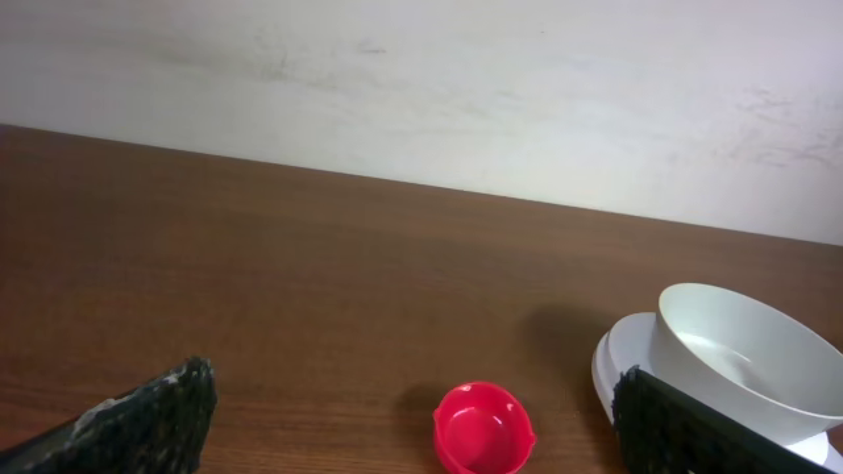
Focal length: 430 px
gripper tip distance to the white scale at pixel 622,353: 279 mm
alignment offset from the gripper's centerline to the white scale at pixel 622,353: right 152 mm, down 148 mm
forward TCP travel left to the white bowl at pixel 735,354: 184 mm
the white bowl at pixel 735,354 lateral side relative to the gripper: right
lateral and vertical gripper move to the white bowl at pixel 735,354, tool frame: right 242 mm, down 153 mm
